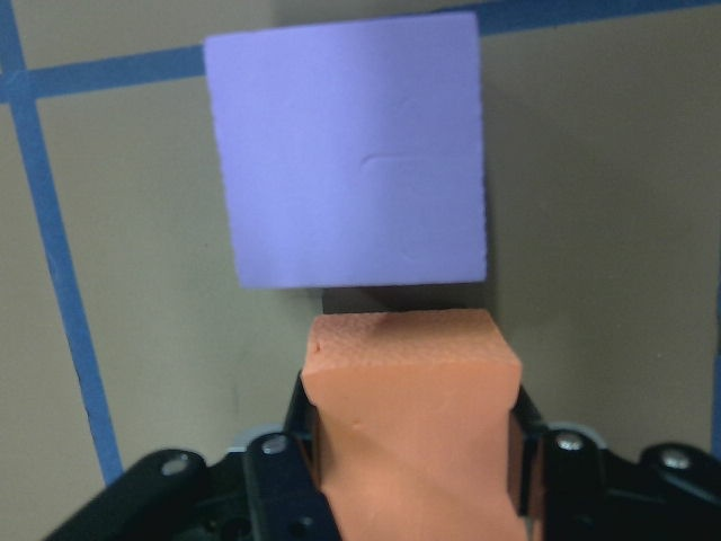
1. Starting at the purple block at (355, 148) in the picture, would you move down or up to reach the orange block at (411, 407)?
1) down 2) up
1) down
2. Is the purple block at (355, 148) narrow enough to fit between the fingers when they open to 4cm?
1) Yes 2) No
2) No
